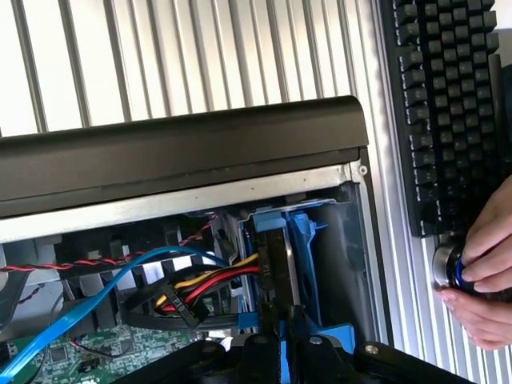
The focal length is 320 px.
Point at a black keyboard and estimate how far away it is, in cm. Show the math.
Pixel: (442, 42)
Opposite edges: (396, 119), (493, 107)
Span in pixels = √((493 − 396)² + (119 − 107)²) = 98 px
Physical span ≈ 10.8 cm
Depth = focal length × physical span ÷ span in pixels = 320 × 10.8 ÷ 98 = 35.3 cm
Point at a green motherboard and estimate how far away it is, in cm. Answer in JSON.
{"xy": [68, 366], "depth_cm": 28.3}
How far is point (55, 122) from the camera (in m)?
0.297
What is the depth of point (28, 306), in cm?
28.5
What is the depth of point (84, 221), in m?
0.145
